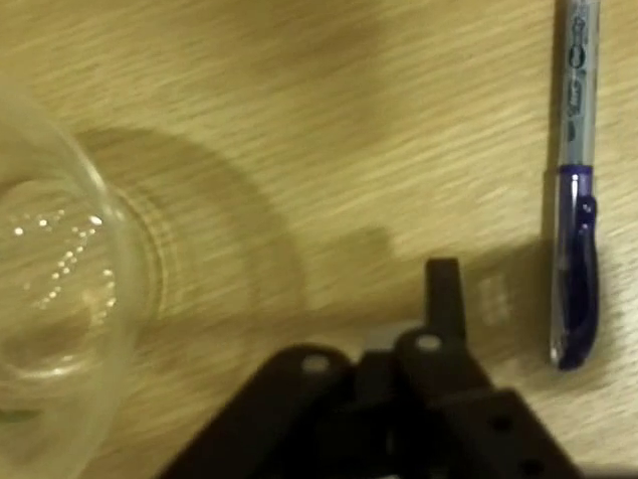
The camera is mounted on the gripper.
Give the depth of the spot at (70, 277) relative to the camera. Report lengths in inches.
8
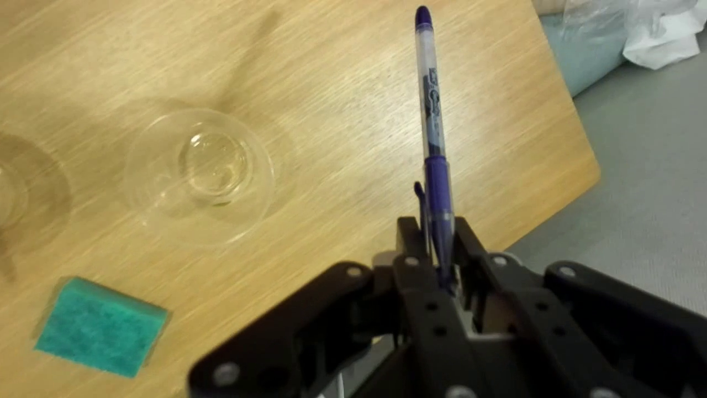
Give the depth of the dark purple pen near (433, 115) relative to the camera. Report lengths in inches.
7
